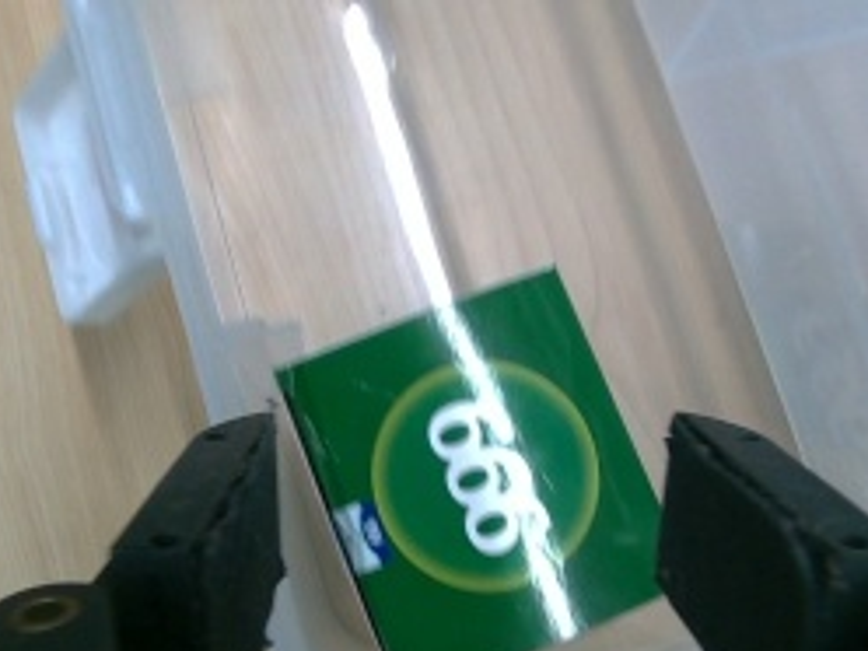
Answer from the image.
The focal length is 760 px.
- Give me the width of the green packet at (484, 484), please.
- My estimate is 0.073 m.
